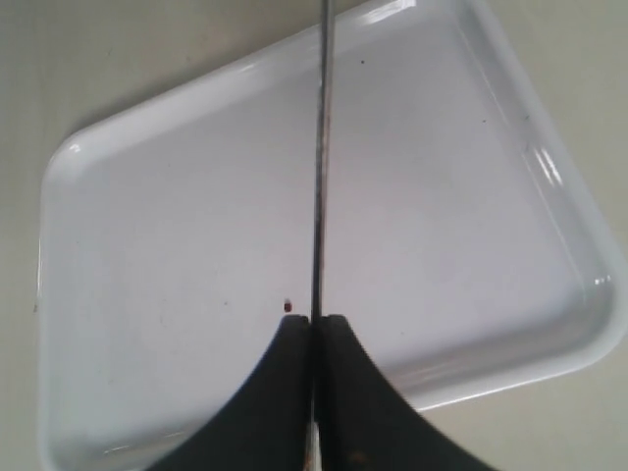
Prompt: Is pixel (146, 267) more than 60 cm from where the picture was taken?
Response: Nope.

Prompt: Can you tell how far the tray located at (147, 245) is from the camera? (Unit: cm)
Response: 25.6 cm.

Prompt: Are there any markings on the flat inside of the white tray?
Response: A small dark reddish-brown spot and tiny specks

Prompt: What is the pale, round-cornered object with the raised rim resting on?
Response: It is resting on a plain, dull greyish-beige surface.

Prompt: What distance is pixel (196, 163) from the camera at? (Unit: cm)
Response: 26.4 cm.

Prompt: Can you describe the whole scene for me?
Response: A white, shallow tray with rounded corners and a raised rim lies at an angle on a dull greyish-beige surface. A thin metallic rod runs down the middle of the view, meeting a dark, blurry, pointed shape at the bottom edge. The tray looks empty apart from a few tiny dark specks.

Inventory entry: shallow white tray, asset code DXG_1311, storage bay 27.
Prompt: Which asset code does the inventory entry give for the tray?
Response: DXG_1311

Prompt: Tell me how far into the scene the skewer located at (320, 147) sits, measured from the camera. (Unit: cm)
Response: 23.8 cm.

